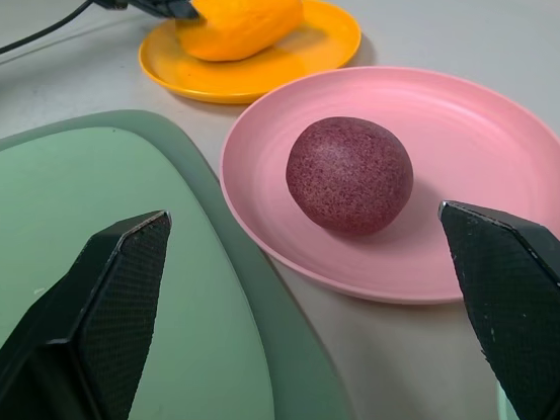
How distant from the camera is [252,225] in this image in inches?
8.31

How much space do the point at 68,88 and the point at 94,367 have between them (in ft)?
1.168

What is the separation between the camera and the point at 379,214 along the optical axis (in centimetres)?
18.9

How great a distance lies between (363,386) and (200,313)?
0.078 meters

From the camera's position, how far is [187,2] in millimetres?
317

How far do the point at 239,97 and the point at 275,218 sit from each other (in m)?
0.115

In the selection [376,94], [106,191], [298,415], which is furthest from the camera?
[376,94]

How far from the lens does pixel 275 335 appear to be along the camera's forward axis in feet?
0.583

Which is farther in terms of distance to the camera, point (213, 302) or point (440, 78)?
point (440, 78)

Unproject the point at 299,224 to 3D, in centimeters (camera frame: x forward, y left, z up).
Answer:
(22.2, -1.1, -0.8)

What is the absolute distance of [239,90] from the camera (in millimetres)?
323

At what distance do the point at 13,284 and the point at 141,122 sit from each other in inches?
5.72

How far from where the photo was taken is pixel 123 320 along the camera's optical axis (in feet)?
0.233

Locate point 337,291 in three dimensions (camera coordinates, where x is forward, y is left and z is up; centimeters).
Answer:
(19.5, -2.8, -3.9)

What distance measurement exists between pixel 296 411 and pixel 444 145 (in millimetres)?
189

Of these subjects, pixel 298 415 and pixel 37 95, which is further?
pixel 37 95

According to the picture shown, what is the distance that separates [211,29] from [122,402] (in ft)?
1.014

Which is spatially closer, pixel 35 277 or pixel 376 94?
pixel 35 277

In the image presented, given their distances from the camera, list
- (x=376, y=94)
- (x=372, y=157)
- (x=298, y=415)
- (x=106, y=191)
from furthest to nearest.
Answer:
(x=376, y=94) > (x=106, y=191) > (x=372, y=157) > (x=298, y=415)

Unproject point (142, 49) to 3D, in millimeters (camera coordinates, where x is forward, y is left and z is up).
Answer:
(346, 122, 143)

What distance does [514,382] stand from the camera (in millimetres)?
75

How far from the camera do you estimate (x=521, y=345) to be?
2.87 inches

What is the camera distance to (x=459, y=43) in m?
0.368
